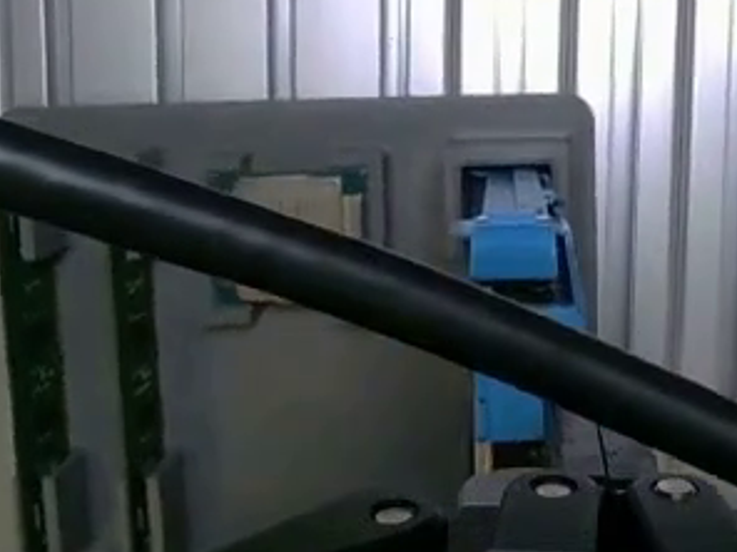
What is the distance between the camera and the surface at (78,28) (m)? Format: JSON
=> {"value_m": 0.350}
Could you estimate how far the surface at (267,491) is from the camera (m)? Format: JSON
=> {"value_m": 0.366}
please estimate depth for the surface at (514,491)
I need it in m. Format: JSON
=> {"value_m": 0.118}
Say the depth of the surface at (28,312). I need it in m. Format: JSON
=> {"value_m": 0.345}
